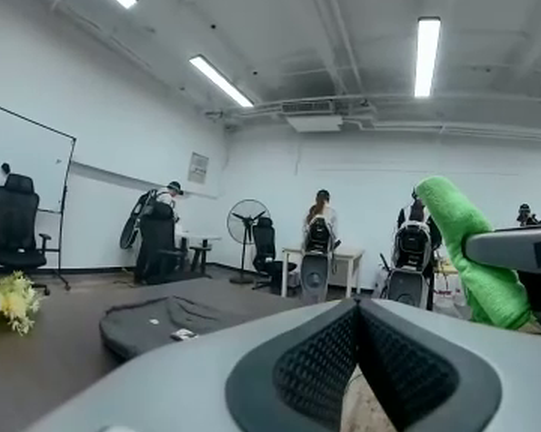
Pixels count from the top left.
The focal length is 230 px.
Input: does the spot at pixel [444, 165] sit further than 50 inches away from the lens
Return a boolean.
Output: True
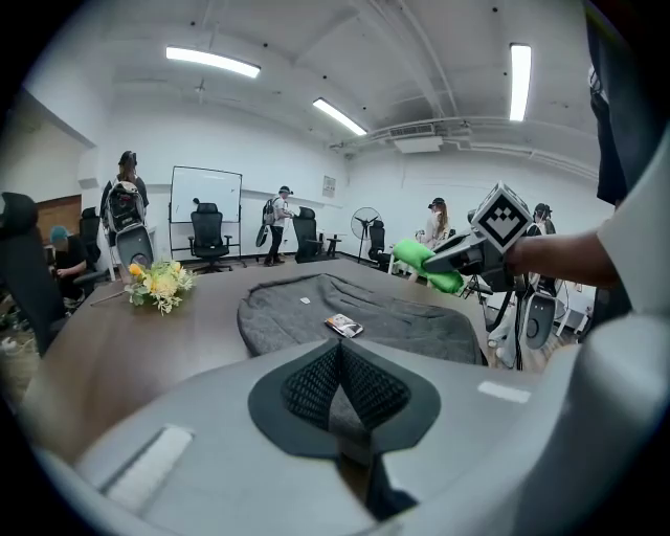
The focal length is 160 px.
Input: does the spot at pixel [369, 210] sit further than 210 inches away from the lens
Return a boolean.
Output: False
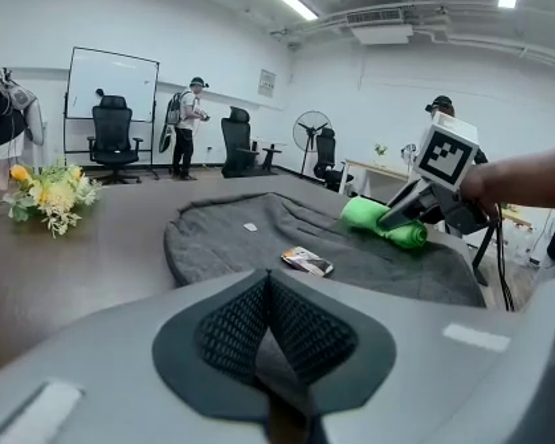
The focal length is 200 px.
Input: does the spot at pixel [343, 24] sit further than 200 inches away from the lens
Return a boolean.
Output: False
